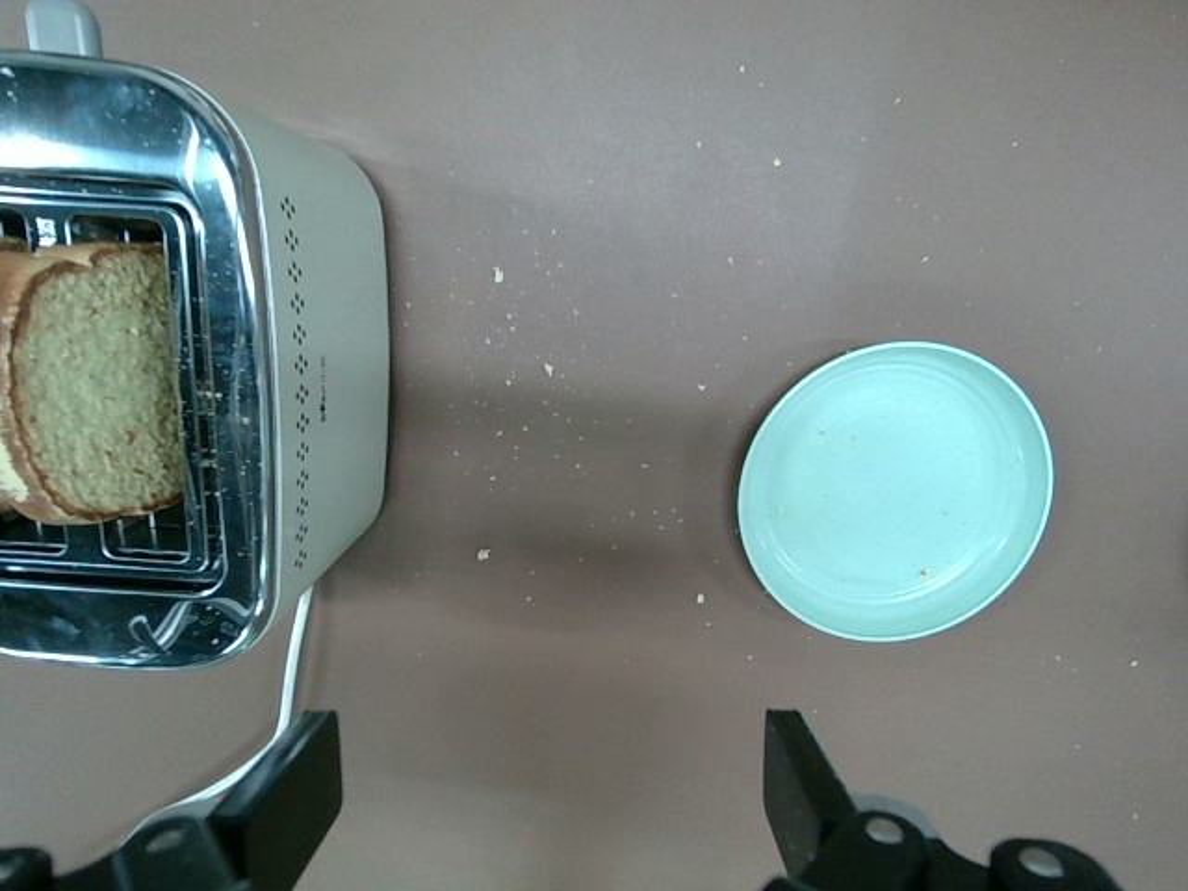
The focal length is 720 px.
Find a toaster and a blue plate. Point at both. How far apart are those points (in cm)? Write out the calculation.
Toaster: pixel (117, 149), depth ~ 25.8 cm
Blue plate: pixel (897, 487), depth ~ 47.0 cm
Difference across the image ~ 39.2 cm
Depth difference = 47.0 - 25.8 = 21.2 cm
Distance = sqrt(difference across the image**2 + depth difference**2) = sqrt(39.2**2 + 21.2**2) = 44.6 cm
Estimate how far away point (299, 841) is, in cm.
13.0
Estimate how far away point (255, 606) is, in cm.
30.8
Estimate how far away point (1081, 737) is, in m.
0.52
